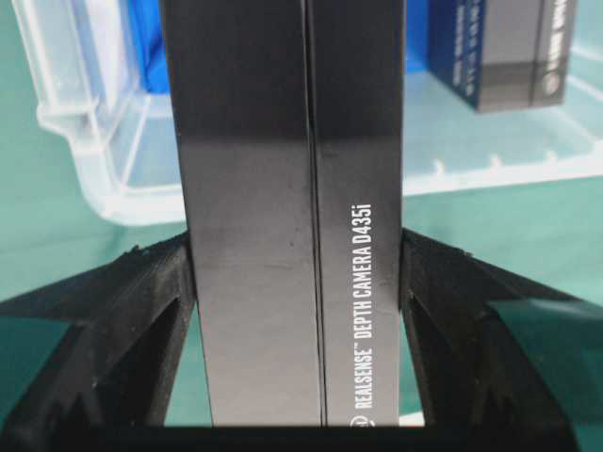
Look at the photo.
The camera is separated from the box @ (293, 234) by 14.7 centimetres.
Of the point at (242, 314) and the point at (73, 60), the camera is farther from the point at (73, 60).
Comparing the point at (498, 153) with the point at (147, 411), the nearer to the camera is the point at (147, 411).
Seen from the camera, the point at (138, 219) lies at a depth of 28.8 centimetres.
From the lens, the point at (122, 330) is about 10.9 centimetres away.
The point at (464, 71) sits 34.4 centimetres from the camera.
